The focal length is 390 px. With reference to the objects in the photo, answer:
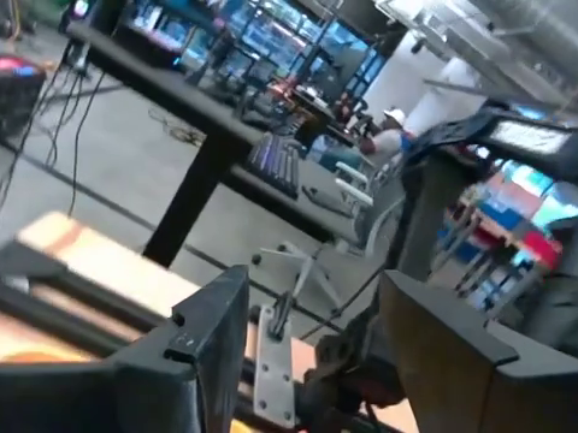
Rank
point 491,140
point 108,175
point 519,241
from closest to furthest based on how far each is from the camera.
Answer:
point 491,140 < point 108,175 < point 519,241

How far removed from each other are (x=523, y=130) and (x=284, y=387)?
0.363 metres

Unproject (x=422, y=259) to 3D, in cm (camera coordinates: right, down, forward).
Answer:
(14.9, 4.8, 43.7)

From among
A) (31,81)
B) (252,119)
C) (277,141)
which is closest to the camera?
(252,119)

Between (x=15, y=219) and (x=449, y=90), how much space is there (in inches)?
176.19

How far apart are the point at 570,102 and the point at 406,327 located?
4.996 m

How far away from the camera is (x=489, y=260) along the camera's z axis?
12.806 feet

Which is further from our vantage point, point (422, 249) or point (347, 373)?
point (422, 249)

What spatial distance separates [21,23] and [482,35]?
4545 millimetres

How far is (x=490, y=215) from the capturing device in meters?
3.963

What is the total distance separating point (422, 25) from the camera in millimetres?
4373

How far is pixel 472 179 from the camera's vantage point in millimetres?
479

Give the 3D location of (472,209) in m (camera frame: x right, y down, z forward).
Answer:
(1.969, -0.071, 4.185)

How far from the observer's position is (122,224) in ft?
6.596

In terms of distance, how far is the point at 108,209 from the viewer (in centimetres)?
203.8

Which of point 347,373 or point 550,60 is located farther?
point 550,60

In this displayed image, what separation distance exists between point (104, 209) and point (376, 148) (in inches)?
96.91

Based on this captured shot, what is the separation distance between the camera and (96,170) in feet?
7.450

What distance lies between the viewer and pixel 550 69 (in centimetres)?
395.7

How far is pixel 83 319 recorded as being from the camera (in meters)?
0.387

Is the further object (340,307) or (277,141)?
(340,307)

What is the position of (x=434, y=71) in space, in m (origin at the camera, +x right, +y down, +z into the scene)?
(1.679, -1.681, 4.524)

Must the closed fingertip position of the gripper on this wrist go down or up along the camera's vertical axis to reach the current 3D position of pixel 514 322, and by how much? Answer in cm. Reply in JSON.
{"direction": "down", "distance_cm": 4.5}

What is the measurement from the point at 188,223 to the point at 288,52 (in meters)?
3.256

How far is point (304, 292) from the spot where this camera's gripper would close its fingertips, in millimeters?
2443

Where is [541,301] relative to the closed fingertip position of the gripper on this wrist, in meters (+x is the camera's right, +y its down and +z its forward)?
(0.140, 0.030, 0.121)

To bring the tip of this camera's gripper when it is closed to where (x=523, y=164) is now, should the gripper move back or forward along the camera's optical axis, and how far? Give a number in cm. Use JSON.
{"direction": "forward", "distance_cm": 22.3}
